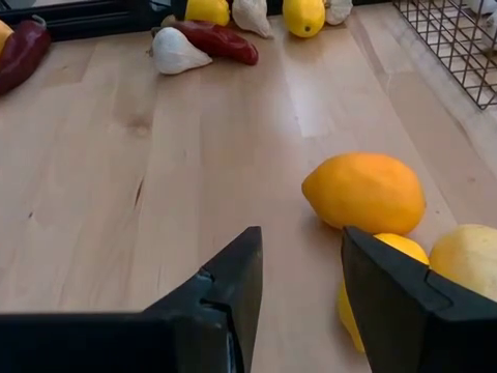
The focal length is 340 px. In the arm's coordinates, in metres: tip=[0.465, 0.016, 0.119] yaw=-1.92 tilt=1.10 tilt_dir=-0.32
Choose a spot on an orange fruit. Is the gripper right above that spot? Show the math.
Orange fruit: at (363, 193)
Spot straight below the gripper: (300, 351)
Gap right in the picture ≈ 0.045 m
Gap up in the picture ≈ 0.076 m
Picture right, in the arm's axes = (cos(yaw), sin(yaw)) = (cos(-1.92), sin(-1.92)) = (-0.342, -0.940)
Picture up, in the arm's axes = (-sin(yaw), cos(yaw)) = (0.940, -0.342)
Move = gap right × picture right + gap up × picture up = 0.045 × (-0.342, -0.940) + 0.076 × (0.940, -0.342) = (0.056, -0.068) m
New position = tip + move = (0.465, 0.016) + (0.056, -0.068) = (0.521, -0.052) m
Length of the move = √(0.056² + (-0.068)²) = 0.088 m
Lined up (within 0.02 m)? 0.088 ≥ 0.02, so no
